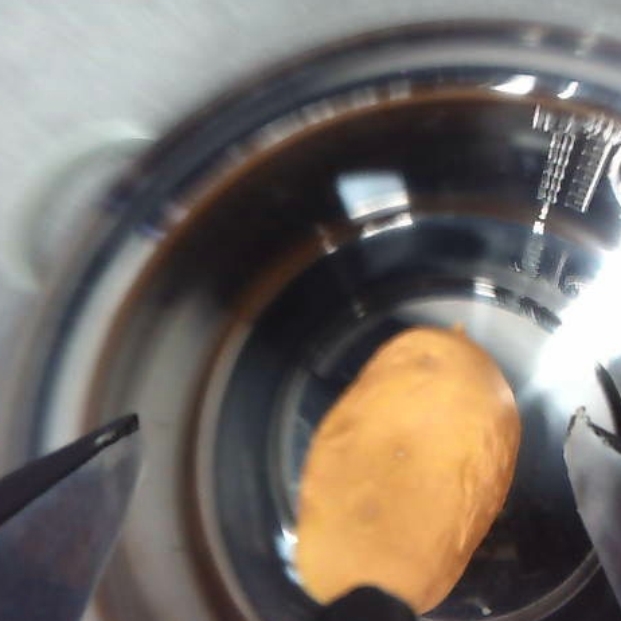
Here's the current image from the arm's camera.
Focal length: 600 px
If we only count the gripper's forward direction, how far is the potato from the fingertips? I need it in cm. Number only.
2.6
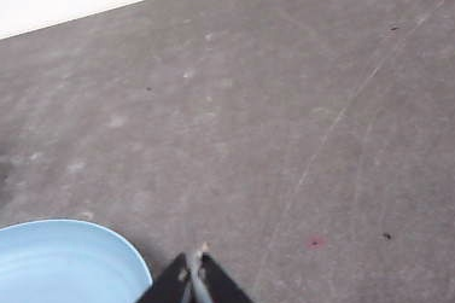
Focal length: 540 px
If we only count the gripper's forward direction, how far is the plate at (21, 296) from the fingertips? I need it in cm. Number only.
15.3
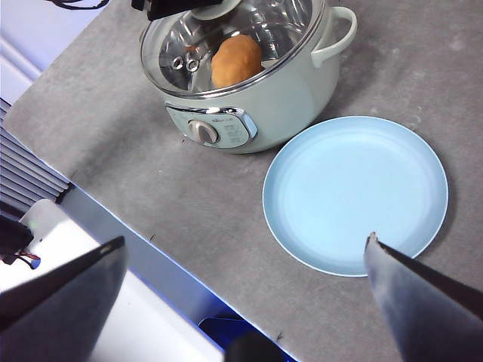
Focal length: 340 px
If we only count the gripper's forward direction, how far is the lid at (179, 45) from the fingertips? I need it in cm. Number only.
40.8
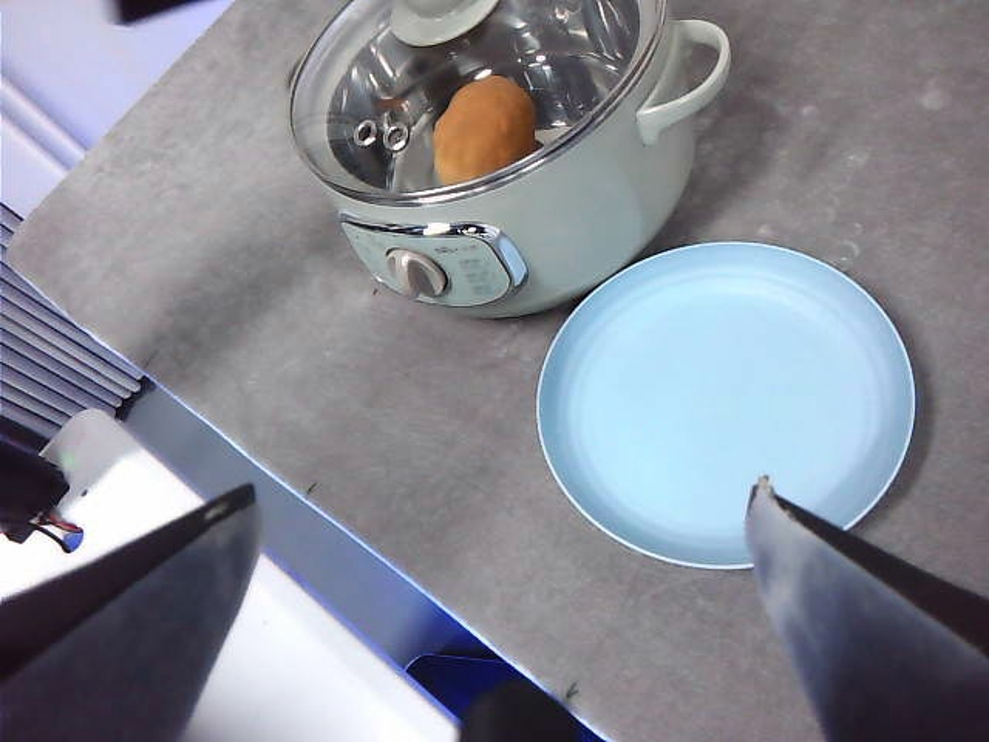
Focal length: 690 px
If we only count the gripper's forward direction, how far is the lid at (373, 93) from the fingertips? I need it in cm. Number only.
41.3
